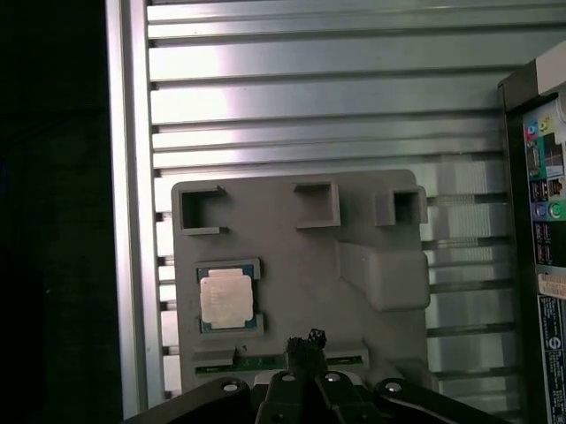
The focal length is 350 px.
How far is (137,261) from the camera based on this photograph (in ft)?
1.031

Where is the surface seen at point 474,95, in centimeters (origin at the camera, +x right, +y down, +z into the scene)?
(17.9, -11.2, 32.2)

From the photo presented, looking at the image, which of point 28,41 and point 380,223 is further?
point 28,41

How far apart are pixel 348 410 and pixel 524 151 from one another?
30.7 cm

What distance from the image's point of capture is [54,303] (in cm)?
113.5

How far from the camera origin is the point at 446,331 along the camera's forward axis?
1.040ft

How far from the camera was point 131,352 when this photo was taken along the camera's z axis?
309 millimetres

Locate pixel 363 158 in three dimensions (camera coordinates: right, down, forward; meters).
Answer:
(0.075, -0.053, 0.320)

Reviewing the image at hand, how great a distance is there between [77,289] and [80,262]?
87mm

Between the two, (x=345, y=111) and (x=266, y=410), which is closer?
(x=266, y=410)

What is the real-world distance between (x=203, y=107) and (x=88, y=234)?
101.4 cm

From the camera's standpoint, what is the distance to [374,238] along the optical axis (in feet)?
1.022

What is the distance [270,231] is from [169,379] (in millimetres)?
160

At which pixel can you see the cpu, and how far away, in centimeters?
(225, 299), 29.2 centimeters

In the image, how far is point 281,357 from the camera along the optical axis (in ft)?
0.984

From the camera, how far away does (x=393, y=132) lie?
1.053 ft

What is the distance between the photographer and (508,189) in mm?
308

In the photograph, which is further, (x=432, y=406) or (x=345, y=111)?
(x=345, y=111)
